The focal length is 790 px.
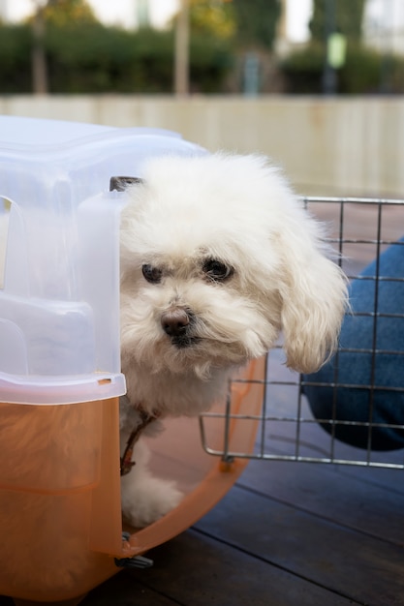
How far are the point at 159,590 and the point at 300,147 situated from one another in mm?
5367

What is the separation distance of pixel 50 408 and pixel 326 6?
427 inches

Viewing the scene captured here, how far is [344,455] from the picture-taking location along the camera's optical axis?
1.66 m

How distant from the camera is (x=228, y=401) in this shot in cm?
141

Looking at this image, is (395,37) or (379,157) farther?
(395,37)

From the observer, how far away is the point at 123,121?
6.85 meters

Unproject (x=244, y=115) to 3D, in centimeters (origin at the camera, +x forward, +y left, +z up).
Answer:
(654, -35, 156)

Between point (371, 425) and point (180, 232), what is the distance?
508mm

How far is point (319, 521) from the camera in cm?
140

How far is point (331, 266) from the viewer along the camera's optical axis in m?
1.18

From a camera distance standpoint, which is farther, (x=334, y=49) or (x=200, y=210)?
(x=334, y=49)

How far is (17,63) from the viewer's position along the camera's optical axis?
9750 mm

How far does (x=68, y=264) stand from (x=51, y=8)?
10453 mm

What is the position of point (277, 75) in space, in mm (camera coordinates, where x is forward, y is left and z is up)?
(11617, -1115, 3353)

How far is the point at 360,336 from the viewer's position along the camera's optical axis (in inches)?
54.7

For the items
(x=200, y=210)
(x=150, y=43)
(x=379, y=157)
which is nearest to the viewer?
(x=200, y=210)

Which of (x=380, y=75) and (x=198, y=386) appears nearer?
(x=198, y=386)

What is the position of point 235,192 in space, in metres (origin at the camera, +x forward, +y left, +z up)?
(1.10, -0.05, 0.16)

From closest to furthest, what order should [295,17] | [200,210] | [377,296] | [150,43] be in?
[200,210] < [377,296] < [150,43] < [295,17]

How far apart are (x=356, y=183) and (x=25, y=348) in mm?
5317

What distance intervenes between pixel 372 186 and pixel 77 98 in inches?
115

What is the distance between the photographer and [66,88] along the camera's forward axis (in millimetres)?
9711

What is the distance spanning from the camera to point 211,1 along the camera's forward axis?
12.0 meters
